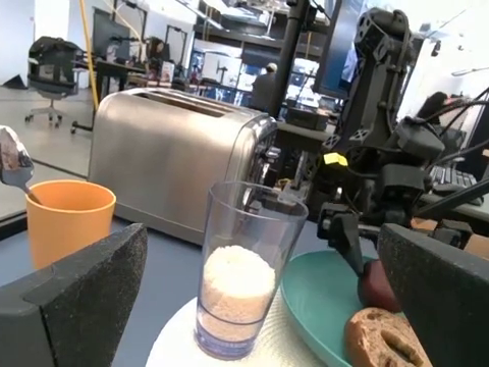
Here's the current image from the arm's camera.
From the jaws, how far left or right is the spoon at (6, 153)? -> Left 0.203 metres.
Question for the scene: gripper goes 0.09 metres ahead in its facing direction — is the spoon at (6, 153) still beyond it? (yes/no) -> Yes.
